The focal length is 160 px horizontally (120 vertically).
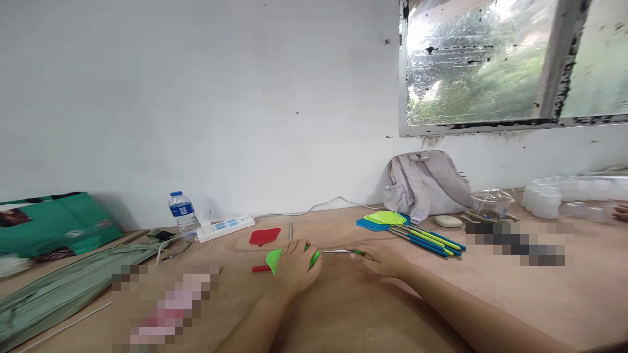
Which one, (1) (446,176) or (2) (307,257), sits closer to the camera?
(2) (307,257)

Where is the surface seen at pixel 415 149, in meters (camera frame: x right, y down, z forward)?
(0.482, -0.190, 0.780)

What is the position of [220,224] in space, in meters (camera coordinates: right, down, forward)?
(-0.402, 0.252, 0.645)

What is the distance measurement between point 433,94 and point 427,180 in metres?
8.772

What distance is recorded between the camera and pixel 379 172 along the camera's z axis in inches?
30.53

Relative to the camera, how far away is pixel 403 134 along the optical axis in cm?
78.0

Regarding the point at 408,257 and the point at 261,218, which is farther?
the point at 261,218

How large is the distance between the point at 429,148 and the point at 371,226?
621 millimetres

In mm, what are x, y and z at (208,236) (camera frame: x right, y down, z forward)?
(-407, 286, 578)

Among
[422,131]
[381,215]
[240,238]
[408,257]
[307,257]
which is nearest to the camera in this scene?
[307,257]

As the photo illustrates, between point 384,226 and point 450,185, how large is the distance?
1.242 feet

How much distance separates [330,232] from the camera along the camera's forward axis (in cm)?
56.6

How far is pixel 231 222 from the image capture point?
0.663 metres

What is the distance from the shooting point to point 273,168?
2.299 ft

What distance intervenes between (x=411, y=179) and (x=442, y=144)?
1.179 ft

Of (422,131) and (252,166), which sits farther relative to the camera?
(422,131)

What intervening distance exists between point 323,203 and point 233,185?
432mm

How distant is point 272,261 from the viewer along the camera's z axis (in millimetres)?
347

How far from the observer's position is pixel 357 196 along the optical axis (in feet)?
2.544

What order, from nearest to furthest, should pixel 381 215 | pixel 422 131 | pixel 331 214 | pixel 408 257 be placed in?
pixel 408 257, pixel 381 215, pixel 331 214, pixel 422 131

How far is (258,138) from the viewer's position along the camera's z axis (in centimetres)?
66.2

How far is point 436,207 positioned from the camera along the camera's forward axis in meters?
0.632

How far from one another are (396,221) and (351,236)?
0.193 m
